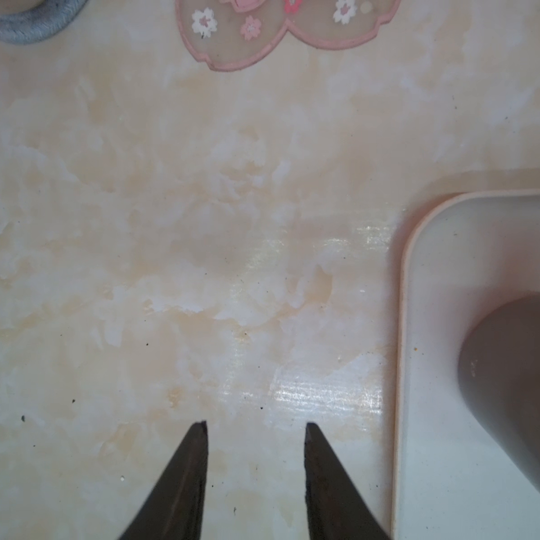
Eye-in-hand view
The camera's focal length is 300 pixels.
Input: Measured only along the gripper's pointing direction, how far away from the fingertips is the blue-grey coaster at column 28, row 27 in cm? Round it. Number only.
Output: 16
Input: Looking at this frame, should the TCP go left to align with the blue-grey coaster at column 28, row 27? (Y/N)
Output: Y.
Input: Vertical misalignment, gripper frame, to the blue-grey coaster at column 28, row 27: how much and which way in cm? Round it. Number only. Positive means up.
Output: 12
